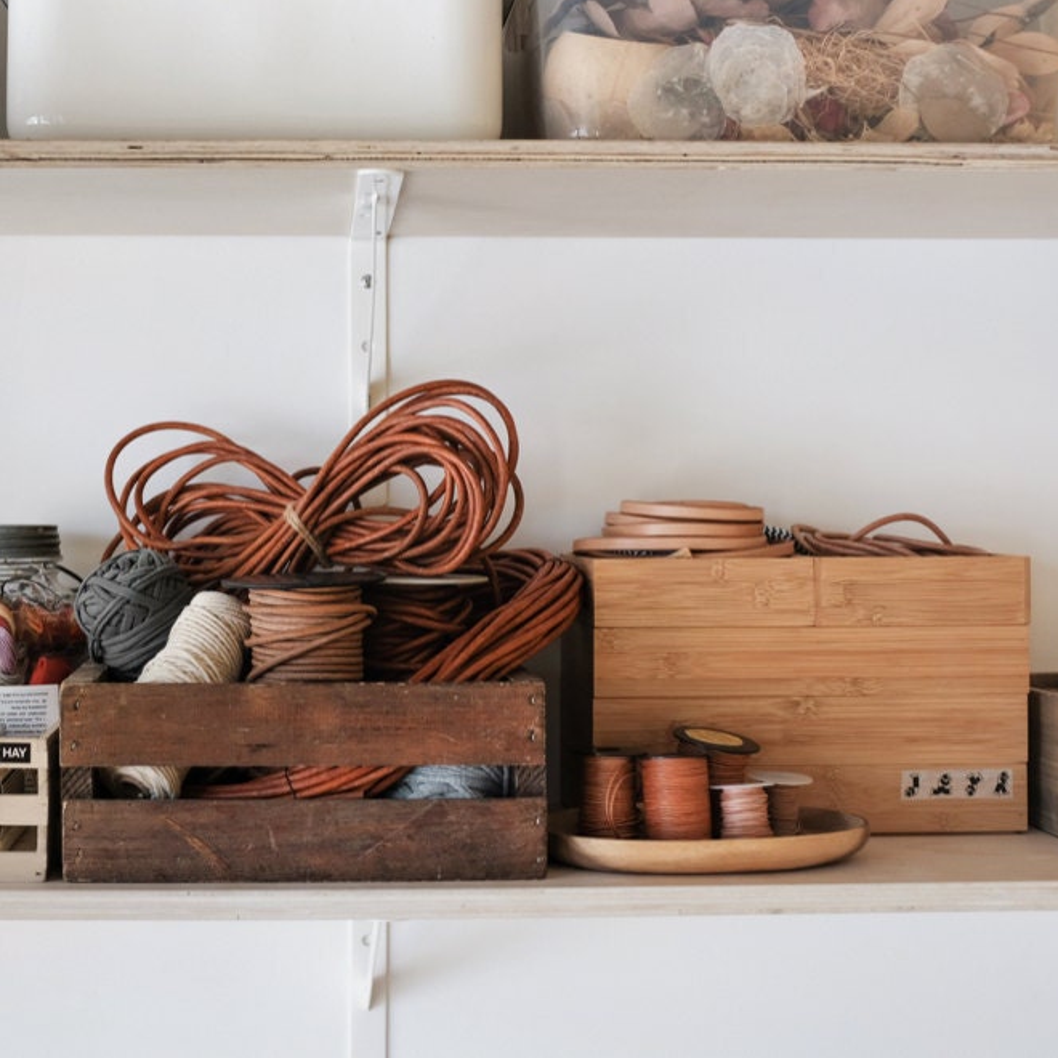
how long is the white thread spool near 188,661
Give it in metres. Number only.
0.14
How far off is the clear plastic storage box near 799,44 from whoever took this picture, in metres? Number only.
1.33
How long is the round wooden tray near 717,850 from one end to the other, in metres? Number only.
0.20
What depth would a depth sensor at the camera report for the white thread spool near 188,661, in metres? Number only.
1.30
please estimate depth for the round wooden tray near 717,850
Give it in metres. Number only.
1.31
